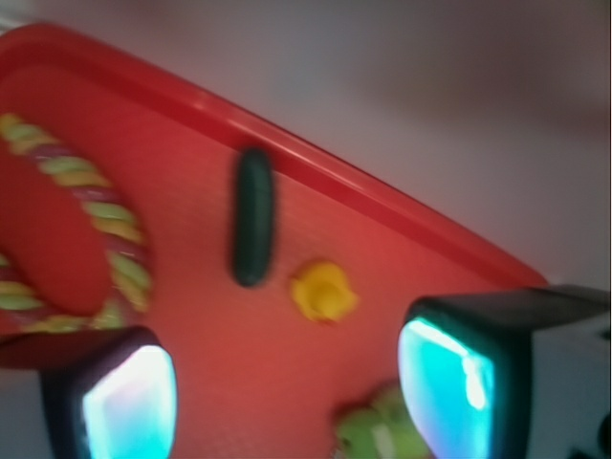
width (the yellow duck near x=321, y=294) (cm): 3
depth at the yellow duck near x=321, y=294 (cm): 18
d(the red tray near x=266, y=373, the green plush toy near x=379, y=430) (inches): 3
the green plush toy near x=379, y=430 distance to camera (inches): 7
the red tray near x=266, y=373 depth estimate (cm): 19
